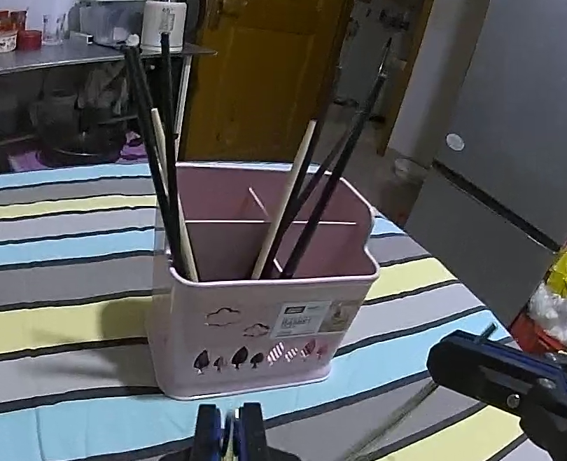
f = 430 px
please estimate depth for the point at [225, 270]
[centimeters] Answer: 29 cm from the camera.
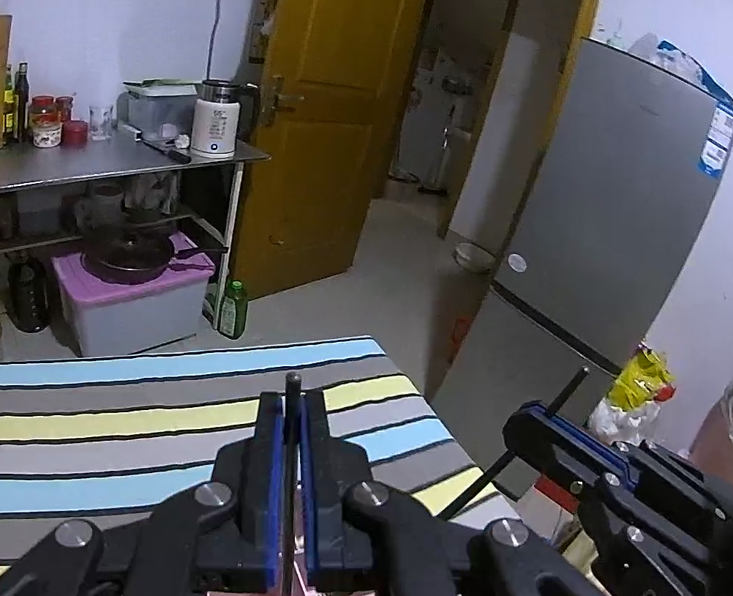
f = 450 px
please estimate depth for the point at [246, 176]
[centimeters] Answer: 153 cm from the camera.
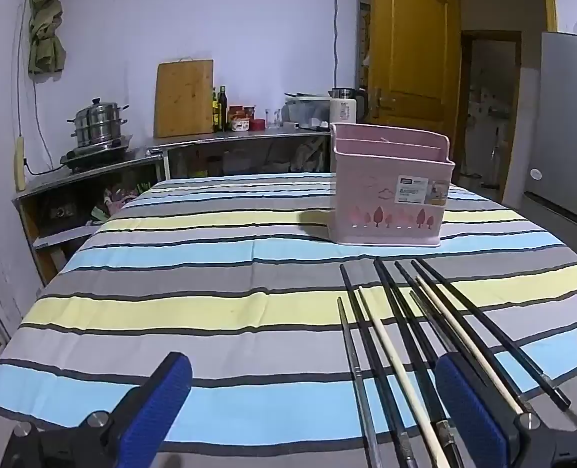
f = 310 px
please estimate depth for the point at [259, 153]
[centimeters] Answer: 175 cm from the camera.
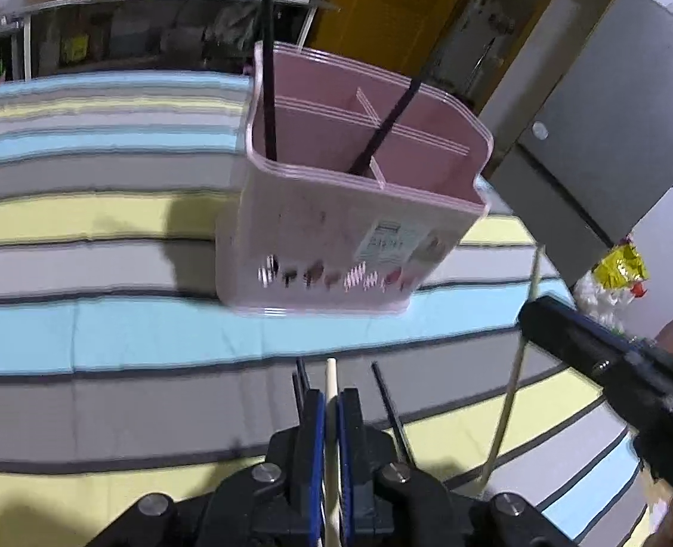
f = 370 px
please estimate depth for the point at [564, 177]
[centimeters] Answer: 99 cm from the camera.
